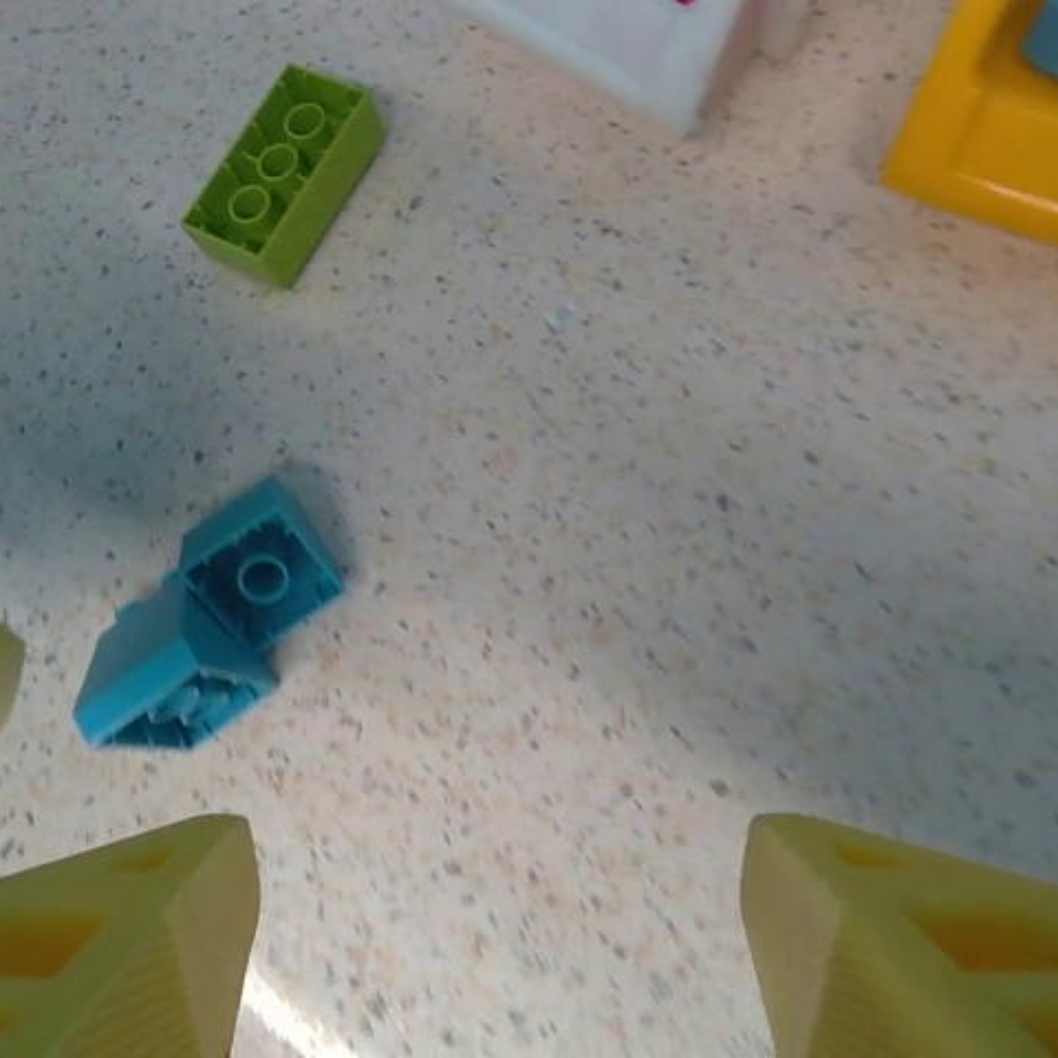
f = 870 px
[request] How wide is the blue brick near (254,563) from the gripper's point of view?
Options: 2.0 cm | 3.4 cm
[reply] 3.4 cm
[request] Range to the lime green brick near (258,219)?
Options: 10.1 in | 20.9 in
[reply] 10.1 in
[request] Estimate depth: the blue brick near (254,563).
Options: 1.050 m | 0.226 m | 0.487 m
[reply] 0.226 m
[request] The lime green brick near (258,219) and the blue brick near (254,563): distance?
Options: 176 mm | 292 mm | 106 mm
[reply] 106 mm
